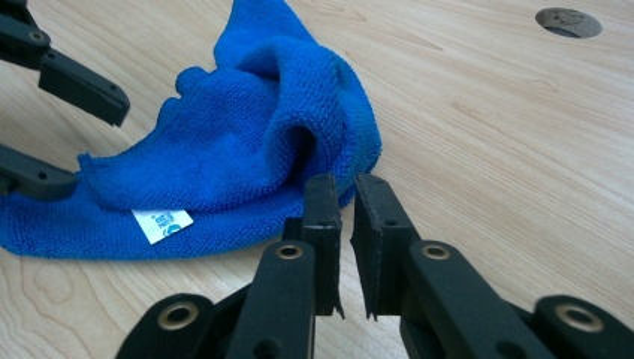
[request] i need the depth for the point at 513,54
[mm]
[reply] About 246 millimeters.
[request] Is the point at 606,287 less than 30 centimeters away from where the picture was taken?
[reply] Yes.
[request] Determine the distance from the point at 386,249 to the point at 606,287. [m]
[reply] Around 0.134 meters.
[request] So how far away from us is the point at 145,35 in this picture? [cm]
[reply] 27.4 centimeters or so.
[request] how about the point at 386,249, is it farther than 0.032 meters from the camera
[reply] Yes.
